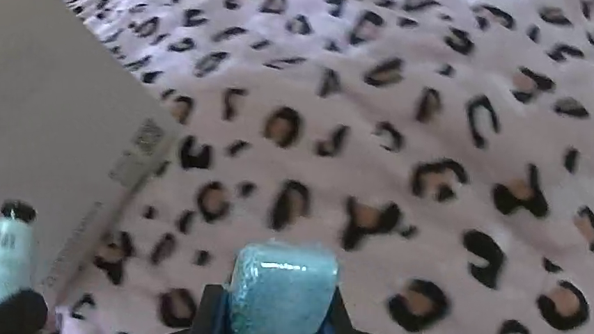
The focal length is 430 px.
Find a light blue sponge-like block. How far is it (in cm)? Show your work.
Position in the image: (279, 294)
Edge pixels: (229, 288), (322, 321)
Size in pixels = √((322 − 229)² + (321 − 288)²) = 99 px
Real size ≈ 2.5 cm
Depth = focal length × real size ÷ size in pixels = 430 × 2.5 ÷ 99 = 10.9 cm
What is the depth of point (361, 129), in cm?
30.1
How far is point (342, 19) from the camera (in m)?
0.372
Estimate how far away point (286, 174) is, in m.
0.303
